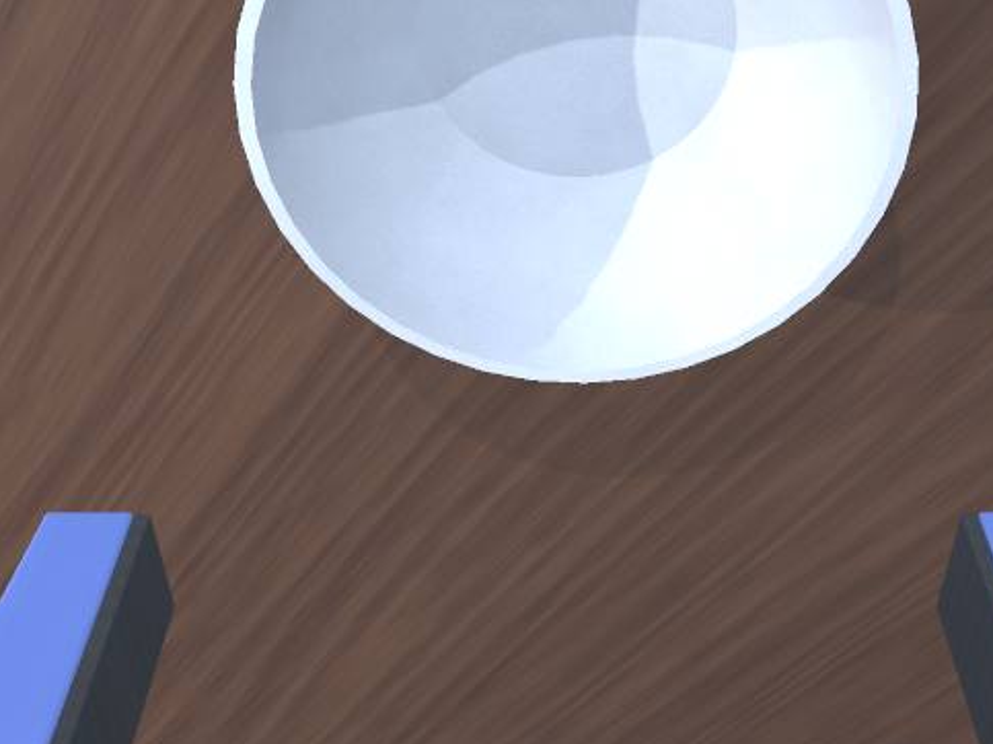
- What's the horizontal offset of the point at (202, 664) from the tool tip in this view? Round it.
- 11 cm left
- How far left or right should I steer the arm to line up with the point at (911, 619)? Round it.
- 10 cm right
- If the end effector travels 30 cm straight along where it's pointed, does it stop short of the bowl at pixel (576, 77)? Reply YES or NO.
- NO
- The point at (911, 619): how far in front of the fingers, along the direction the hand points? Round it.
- approx. 14 cm
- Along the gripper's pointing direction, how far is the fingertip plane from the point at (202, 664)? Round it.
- approx. 15 cm
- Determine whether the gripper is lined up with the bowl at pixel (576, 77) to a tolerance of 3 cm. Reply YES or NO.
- YES
